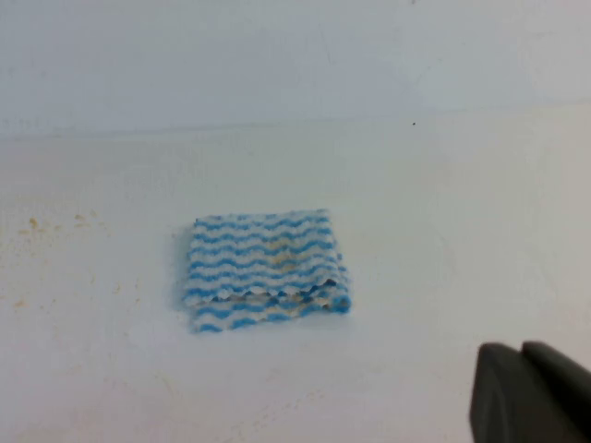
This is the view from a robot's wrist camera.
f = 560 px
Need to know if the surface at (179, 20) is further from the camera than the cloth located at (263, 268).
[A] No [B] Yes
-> B
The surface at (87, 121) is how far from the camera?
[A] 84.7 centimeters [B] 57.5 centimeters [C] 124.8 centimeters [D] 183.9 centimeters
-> B
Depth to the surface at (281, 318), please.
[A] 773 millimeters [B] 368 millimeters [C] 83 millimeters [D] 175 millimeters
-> B
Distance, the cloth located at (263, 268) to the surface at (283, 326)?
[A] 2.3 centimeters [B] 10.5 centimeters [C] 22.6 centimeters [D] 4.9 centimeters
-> D
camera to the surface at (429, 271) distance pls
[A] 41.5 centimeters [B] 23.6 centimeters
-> A
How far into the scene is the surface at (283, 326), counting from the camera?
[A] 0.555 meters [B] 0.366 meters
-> B
